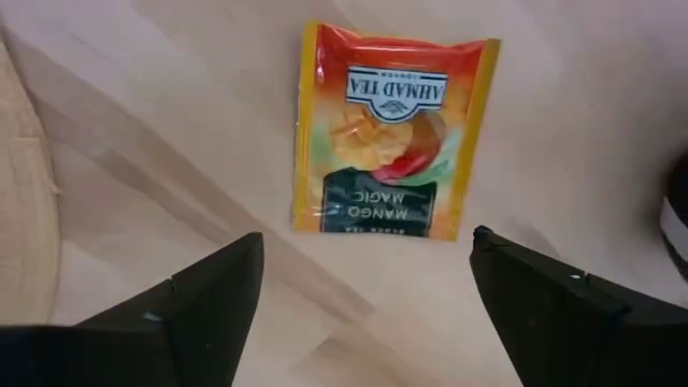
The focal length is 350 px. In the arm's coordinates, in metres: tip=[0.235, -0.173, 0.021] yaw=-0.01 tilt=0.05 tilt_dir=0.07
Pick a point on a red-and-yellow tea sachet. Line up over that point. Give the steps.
Red-and-yellow tea sachet: at (389, 135)
Going straight down, the gripper lands at: (365, 212)
Gap right in the picture ≈ 0.008 m
Gap up in the picture ≈ 0.030 m
Picture right, in the arm's axes = (cos(yaw), sin(yaw)) = (cos(-0.01), sin(-0.01)) = (1.000, -0.010)
Picture up, in the arm's axes = (-sin(yaw), cos(yaw)) = (0.010, 1.000)
Move = gap right * picture right + gap up * picture up = 0.008 * (1.000, -0.010) + 0.030 * (0.010, 1.000) = (0.008, 0.030) m
Goal = tip + move = (0.235, -0.173) + (0.008, 0.030) = (0.243, -0.143) m
Distance to move = sqrt(0.008^2 + 0.030^2) = 0.031 m
Lined up to begin with (within 0.02 m)? 0.031 >= 0.02, so no
